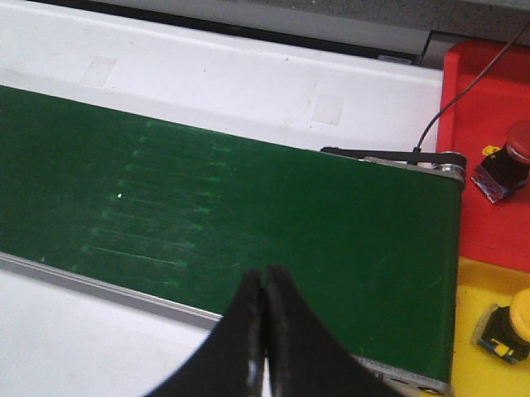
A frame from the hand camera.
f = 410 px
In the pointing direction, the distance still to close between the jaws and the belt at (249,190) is 203mm.
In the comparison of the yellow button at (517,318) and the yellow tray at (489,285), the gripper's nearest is the yellow button.
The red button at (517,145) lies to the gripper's right.
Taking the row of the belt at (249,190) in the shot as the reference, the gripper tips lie below it.
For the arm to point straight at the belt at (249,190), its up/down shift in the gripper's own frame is 43mm down.
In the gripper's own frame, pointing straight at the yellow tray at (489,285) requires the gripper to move down.
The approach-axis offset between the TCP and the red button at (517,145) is 222mm.
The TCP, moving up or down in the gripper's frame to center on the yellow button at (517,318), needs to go 99mm down.
